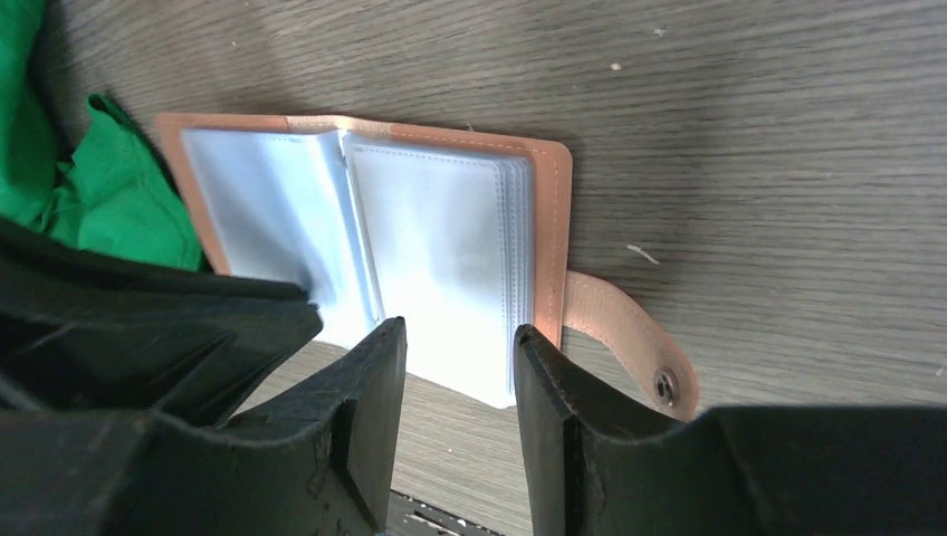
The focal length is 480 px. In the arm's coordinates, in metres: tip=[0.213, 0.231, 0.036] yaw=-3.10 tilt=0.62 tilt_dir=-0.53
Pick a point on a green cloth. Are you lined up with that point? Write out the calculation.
Green cloth: pixel (96, 200)
Going straight down, the gripper lands at: (486, 303)
Error right in the picture ~ -0.248 m
Error up in the picture ~ -0.014 m, ignoring height (the point only appears above the landing spot because of the viewpoint)
Picture right, in the arm's axes = (cos(yaw), sin(yaw)) = (cos(-3.10), sin(-3.10)) = (-0.999, -0.042)
Picture up, in the arm's axes = (-sin(yaw), cos(yaw)) = (0.042, -0.999)
Move = error right * picture right + error up * picture up = -0.248 * (-0.999, -0.042) + (-0.014) * (0.042, -0.999) = (0.247, 0.024) m
New position = tip + move = (0.213, 0.231) + (0.247, 0.024) = (0.460, 0.255) m
Length of the move = sqrt(0.247**2 + 0.024**2) = 0.248 m
Lined up (within 0.02 m)? 0.248 >= 0.02, so no
